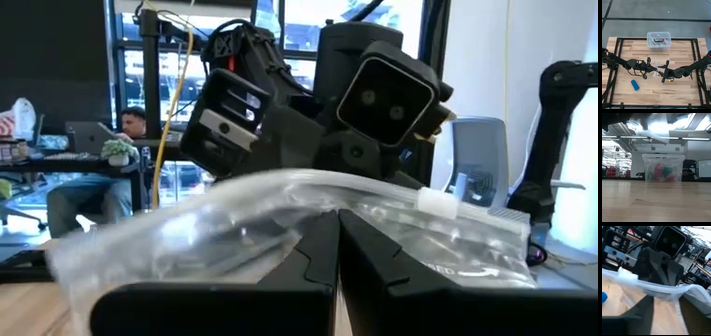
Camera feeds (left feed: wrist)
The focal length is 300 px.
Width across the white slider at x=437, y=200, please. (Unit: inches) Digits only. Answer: 0.5
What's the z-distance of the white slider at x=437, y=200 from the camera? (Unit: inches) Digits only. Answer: 6.0
